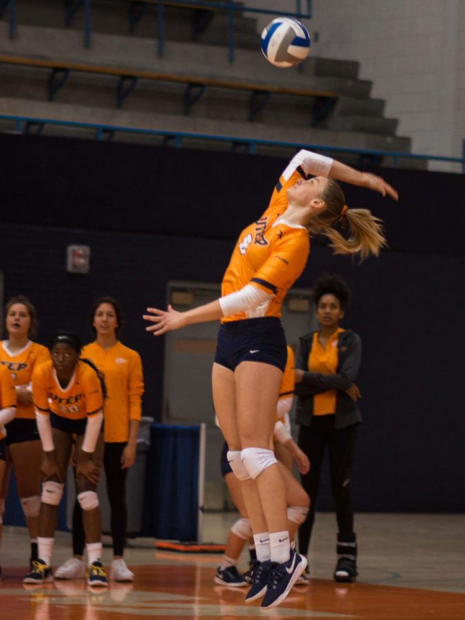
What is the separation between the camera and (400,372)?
27526mm

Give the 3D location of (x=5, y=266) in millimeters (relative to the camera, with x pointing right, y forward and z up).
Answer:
(-2443, 24347, 472)

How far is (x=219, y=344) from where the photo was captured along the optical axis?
35.4ft

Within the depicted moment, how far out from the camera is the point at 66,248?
24.8 metres

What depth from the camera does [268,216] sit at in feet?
35.7

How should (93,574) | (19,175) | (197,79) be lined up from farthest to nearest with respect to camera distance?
1. (197,79)
2. (19,175)
3. (93,574)

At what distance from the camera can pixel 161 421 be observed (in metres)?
25.7

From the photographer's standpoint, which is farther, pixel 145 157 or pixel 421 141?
pixel 421 141

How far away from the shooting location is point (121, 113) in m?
29.4

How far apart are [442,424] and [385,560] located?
9351mm

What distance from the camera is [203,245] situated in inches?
1027

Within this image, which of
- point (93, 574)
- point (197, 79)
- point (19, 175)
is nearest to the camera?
point (93, 574)

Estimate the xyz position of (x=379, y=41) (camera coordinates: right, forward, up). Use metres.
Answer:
(2.16, 33.30, 3.94)

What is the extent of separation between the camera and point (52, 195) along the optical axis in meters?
24.7

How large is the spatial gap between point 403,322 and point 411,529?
4.48 metres

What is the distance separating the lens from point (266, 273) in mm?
10293

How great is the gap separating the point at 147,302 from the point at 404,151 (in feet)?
23.9

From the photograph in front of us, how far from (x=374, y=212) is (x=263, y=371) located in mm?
16904

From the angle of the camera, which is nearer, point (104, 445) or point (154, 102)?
point (104, 445)

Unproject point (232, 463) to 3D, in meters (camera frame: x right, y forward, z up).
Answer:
(0.00, 10.78, -0.73)

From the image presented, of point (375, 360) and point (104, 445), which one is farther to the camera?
point (375, 360)

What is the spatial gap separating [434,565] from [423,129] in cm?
1496

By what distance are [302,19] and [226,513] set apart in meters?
11.0
